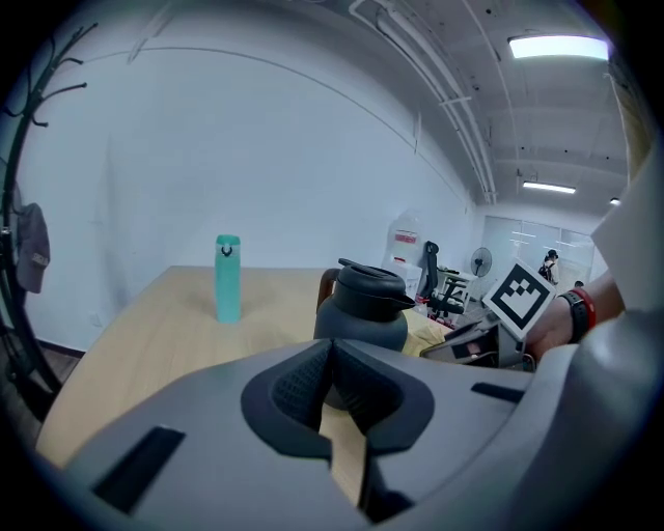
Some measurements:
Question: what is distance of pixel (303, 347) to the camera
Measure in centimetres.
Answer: Roughly 9.4 cm.

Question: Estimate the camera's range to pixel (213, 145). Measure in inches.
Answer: Roughly 24.4 in.

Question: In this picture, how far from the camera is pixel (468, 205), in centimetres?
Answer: Roughly 311.7 cm.

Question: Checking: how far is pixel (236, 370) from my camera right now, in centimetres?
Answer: Roughly 6.0 cm.

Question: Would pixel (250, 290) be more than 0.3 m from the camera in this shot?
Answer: Yep.

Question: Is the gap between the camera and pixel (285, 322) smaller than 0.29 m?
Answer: Nope.

